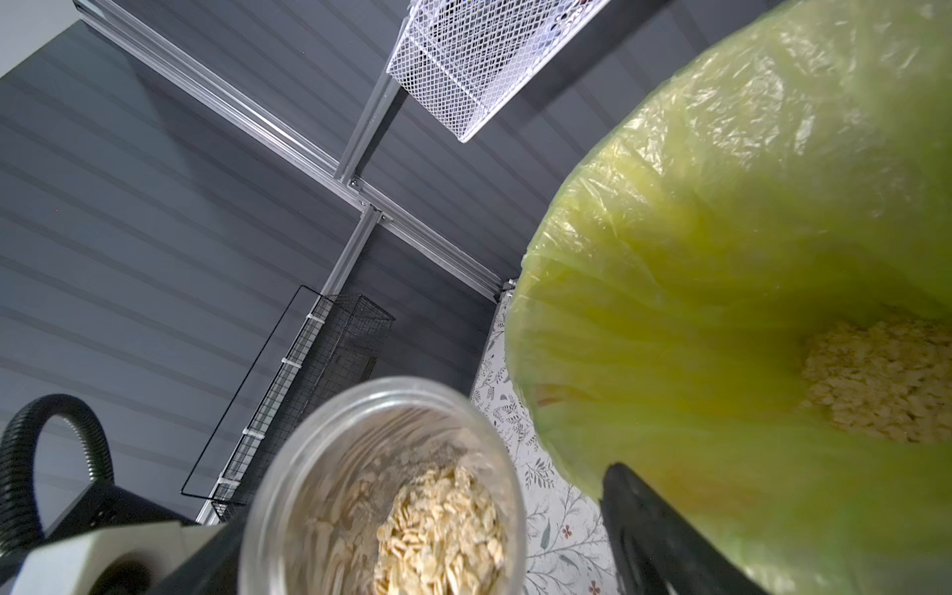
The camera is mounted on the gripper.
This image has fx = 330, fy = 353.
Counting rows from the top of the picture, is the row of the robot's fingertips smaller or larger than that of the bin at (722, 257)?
The row number is larger for the robot's fingertips.
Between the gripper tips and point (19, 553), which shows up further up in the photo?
In the photo, the gripper tips appear further up.
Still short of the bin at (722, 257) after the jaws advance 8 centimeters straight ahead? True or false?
True.
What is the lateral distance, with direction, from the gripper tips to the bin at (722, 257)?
Estimate: 196 millimeters to the right.
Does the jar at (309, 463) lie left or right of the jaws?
I'm going with left.
